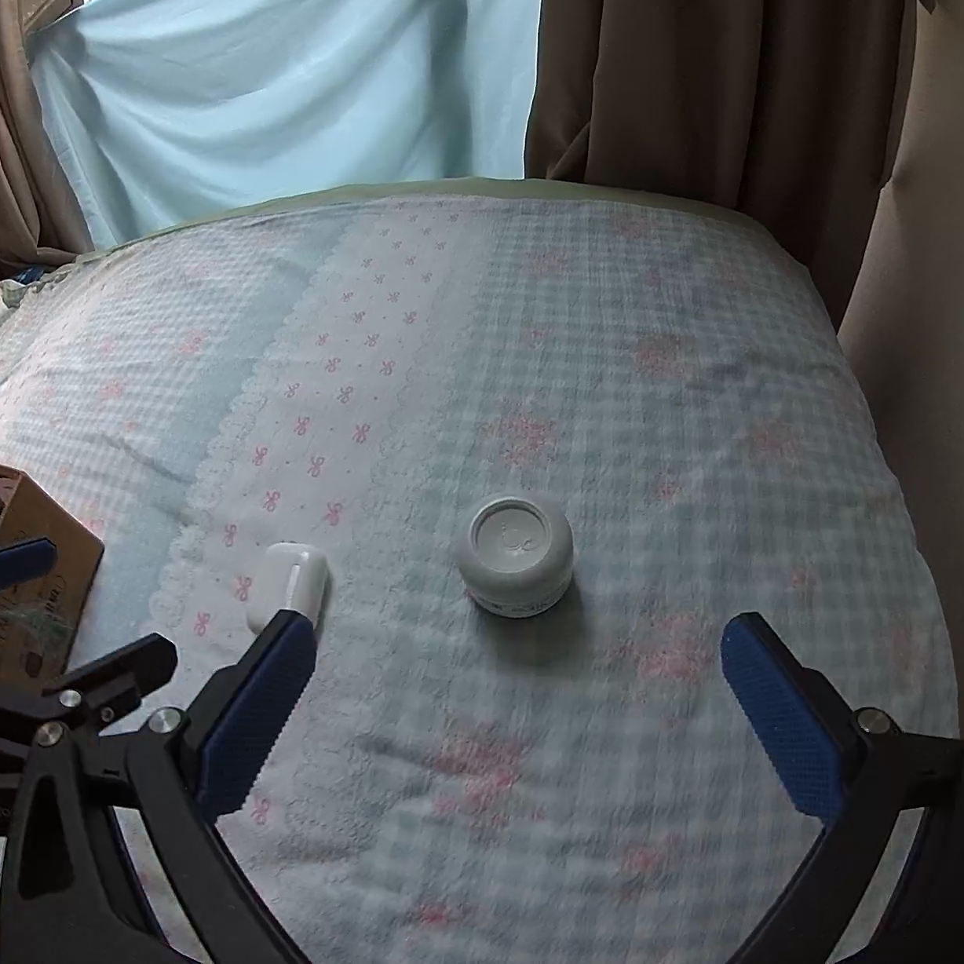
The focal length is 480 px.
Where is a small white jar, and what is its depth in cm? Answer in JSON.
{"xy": [515, 556], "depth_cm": 21.1}
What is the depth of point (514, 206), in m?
0.471
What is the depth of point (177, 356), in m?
0.380
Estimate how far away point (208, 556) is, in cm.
26.5
